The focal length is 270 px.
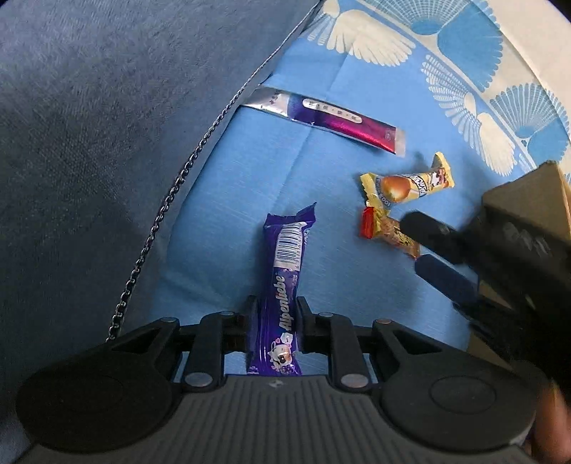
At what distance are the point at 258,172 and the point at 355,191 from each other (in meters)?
0.086

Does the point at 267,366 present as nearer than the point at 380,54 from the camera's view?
Yes

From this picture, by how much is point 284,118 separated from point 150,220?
0.529 ft

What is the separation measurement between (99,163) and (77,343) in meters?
0.072

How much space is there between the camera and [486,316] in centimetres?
12.2

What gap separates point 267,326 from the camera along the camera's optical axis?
0.458ft

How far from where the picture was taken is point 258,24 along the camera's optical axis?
125 mm

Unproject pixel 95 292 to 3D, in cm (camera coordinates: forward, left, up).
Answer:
(8.8, 7.5, -2.2)

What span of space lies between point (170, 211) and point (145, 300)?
0.057 m

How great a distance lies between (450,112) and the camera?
0.326 meters

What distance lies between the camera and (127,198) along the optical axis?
0.090 meters

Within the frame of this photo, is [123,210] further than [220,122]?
No

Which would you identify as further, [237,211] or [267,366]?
[237,211]

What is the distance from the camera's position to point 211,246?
182 millimetres

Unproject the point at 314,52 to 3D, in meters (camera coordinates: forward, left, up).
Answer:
(0.277, -0.046, 0.238)

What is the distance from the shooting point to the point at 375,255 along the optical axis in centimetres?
21.2

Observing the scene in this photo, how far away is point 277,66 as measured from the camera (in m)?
0.254
